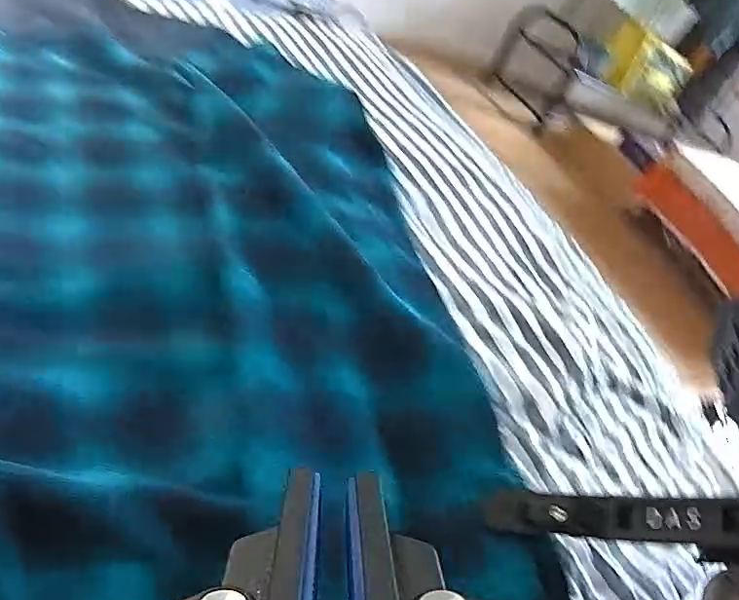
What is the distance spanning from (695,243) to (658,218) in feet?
0.578

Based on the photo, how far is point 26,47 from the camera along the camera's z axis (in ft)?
1.339

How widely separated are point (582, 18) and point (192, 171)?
208.3 cm

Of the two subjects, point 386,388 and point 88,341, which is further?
point 386,388

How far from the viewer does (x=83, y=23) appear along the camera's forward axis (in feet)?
1.525

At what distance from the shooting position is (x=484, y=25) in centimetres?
220.1

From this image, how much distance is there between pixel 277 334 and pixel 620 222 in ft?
5.545

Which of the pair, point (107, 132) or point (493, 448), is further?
point (107, 132)

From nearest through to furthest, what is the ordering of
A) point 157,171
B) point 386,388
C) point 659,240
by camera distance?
point 386,388 → point 157,171 → point 659,240

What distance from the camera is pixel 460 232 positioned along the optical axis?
1.597 ft

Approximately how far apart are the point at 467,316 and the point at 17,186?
11.72 inches

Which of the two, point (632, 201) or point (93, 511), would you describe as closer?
point (93, 511)

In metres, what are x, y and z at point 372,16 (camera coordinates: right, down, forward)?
(0.024, -1.014, 1.988)

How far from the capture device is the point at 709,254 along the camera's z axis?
62.04 inches

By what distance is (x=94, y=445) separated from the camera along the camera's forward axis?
0.219 metres

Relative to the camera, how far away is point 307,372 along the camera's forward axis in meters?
0.289

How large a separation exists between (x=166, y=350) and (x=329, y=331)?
0.085m

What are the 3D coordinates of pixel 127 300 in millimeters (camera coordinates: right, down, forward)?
(-119, -1, 280)

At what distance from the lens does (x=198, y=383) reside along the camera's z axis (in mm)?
263

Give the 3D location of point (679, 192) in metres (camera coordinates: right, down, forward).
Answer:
(0.946, -0.338, 1.651)

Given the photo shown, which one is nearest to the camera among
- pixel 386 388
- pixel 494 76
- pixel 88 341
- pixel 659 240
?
pixel 88 341

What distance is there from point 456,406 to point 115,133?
0.284 m

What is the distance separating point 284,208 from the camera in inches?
14.17
